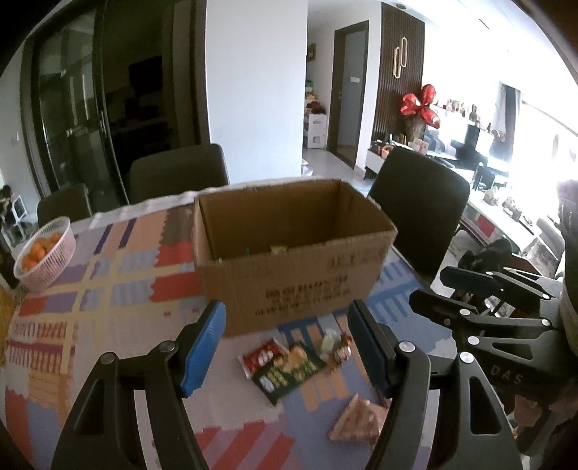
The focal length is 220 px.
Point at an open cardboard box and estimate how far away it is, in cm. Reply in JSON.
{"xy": [289, 278], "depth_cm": 23.4}
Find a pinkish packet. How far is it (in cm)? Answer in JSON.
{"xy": [356, 421], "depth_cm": 18.3}
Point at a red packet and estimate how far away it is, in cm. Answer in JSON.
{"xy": [261, 358], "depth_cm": 25.2}
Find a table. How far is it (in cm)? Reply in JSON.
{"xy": [135, 325], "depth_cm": 28.6}
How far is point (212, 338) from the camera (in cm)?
9.2
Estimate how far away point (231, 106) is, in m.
1.088
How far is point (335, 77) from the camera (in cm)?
262.0
